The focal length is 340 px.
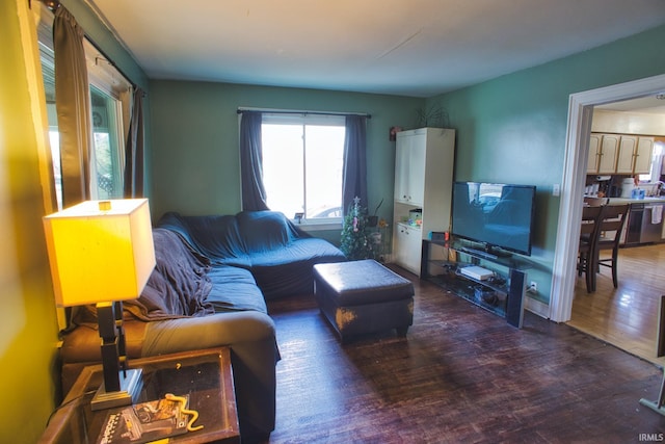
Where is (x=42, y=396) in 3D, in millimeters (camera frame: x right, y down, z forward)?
(-1139, 685, 1314)

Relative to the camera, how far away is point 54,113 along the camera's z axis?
5.48 feet

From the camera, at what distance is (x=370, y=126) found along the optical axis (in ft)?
15.6

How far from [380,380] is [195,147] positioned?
3.35 meters

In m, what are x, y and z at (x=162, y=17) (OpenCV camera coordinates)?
(-1.15, -1.39, 2.27)

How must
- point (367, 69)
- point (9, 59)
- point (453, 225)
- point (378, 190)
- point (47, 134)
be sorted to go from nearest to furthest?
point (9, 59)
point (47, 134)
point (367, 69)
point (453, 225)
point (378, 190)

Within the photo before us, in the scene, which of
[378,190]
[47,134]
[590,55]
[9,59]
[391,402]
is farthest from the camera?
[378,190]

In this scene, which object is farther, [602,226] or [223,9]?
[602,226]

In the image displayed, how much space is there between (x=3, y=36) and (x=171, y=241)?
5.98ft

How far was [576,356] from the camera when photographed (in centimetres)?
254

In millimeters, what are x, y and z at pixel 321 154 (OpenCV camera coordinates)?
(-151, -933, 4629)

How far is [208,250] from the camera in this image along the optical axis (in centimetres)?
383

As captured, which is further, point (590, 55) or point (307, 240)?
point (307, 240)

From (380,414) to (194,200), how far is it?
3283mm

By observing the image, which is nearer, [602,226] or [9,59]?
[9,59]

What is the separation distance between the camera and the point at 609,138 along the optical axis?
553cm

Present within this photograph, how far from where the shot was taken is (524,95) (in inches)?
133

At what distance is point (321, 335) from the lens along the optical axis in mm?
2854

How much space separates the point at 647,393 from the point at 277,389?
2.34 m

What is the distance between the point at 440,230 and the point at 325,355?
2485 millimetres

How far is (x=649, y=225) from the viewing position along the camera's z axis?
5867 millimetres

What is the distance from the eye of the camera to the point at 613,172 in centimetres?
571

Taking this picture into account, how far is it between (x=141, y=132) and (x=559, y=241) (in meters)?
3.92
